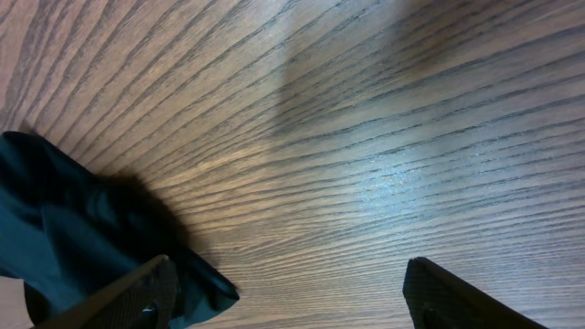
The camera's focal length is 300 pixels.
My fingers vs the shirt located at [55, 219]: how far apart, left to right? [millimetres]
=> 157 millimetres to the left
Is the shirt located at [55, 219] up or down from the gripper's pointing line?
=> Down
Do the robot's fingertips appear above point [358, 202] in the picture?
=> No
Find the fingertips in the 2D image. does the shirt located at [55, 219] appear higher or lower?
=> Higher
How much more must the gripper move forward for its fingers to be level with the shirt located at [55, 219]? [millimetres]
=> Around 89 millimetres
